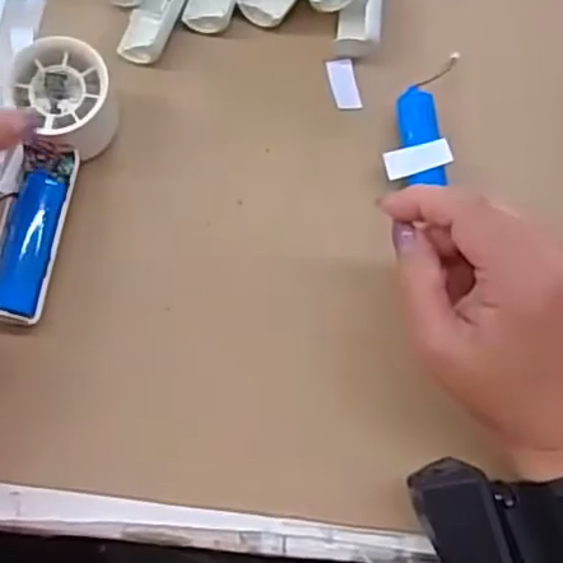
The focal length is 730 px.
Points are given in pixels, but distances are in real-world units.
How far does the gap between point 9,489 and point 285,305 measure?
0.166 metres

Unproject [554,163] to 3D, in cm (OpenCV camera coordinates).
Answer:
(17.9, -8.0, 49.3)

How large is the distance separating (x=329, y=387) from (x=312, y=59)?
19.7 cm

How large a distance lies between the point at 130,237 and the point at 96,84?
0.087 metres

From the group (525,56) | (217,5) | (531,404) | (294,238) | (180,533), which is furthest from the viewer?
(525,56)

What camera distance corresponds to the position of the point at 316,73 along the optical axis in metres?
0.440

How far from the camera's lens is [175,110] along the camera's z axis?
0.427 metres

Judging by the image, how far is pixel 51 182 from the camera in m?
0.373

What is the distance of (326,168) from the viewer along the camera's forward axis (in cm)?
41.8

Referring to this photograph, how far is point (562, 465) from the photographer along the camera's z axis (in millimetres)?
326

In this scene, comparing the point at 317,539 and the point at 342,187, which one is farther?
the point at 342,187

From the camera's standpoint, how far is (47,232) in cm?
37.2

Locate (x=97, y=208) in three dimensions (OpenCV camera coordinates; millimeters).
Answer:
(-104, -41, 400)

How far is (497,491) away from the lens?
0.345m

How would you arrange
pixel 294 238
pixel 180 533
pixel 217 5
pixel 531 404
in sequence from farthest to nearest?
pixel 217 5, pixel 294 238, pixel 180 533, pixel 531 404

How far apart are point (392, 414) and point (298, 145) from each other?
0.511ft

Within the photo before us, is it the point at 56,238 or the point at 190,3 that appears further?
the point at 190,3

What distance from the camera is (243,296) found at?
40.2cm

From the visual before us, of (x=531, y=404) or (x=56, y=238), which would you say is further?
(x=56, y=238)

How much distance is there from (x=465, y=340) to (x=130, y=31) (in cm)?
26.8

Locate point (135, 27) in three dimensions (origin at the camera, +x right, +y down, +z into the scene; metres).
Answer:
(-0.090, -0.157, 0.427)

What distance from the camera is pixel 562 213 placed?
1.618 ft

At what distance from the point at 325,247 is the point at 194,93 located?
125mm
